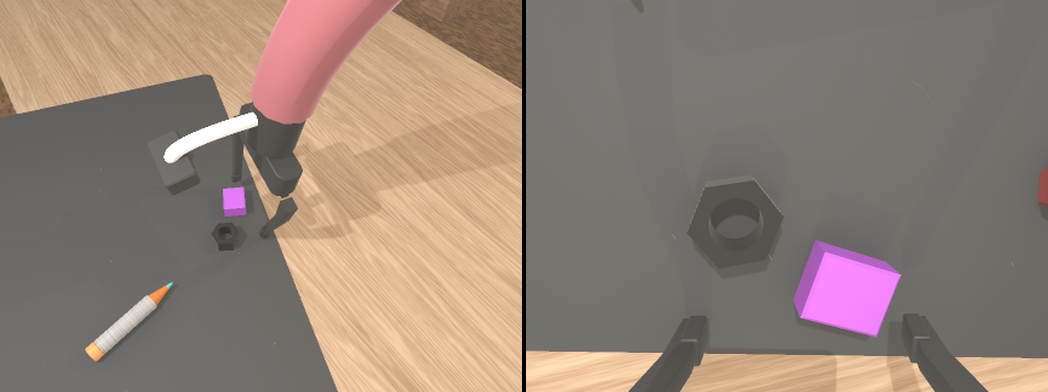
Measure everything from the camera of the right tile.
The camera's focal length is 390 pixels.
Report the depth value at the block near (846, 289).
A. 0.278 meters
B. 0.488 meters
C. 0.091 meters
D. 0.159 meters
D.

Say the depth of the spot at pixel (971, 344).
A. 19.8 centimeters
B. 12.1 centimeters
A.

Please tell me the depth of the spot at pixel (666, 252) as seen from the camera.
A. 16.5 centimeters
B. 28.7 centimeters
A.

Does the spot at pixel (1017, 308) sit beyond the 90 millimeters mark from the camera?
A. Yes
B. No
A.

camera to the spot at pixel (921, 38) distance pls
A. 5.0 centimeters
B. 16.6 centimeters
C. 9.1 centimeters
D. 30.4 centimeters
B.

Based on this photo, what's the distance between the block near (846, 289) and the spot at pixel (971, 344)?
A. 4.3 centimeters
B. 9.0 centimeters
B.

